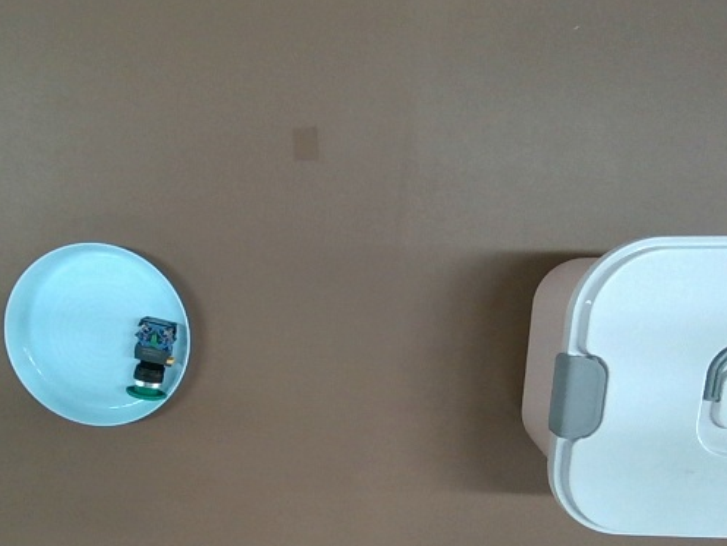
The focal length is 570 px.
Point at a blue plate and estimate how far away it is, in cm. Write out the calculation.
Position in the image: (76, 308)
Opposite edges: (97, 243), (97, 425)
Span in pixels = 425 − 243 = 182 px
Physical span ≈ 18.4 cm
Depth = focal length × physical span / span in pixels = 570 × 18.4 / 182 = 57.6 cm
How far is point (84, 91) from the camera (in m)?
0.525
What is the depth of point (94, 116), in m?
0.530
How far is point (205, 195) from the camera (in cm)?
54.5
